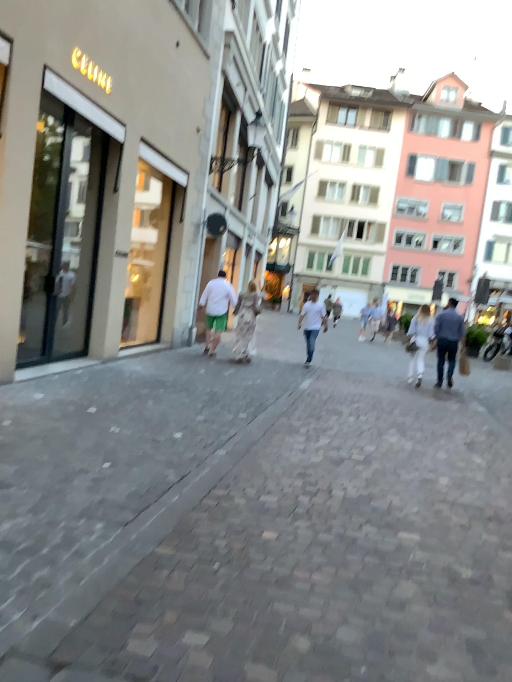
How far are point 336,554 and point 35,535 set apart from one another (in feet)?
5.25

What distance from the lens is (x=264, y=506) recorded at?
3684mm

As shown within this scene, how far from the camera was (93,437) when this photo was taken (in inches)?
171

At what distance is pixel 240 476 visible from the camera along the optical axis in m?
4.10

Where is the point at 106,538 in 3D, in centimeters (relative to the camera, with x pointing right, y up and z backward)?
(-78, -108, -299)

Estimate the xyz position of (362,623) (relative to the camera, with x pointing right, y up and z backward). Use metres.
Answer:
(0.46, -1.25, -2.45)

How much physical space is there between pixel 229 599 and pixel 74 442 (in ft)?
6.92

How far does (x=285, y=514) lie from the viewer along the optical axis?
360 cm

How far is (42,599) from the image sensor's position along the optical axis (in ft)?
7.84

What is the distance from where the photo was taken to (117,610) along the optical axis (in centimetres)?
236

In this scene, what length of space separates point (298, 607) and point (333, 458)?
7.35ft

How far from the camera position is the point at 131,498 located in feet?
11.6

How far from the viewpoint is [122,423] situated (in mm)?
4723

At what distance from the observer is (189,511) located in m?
3.46

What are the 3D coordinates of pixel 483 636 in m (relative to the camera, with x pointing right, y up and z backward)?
(0.97, -1.30, -2.43)
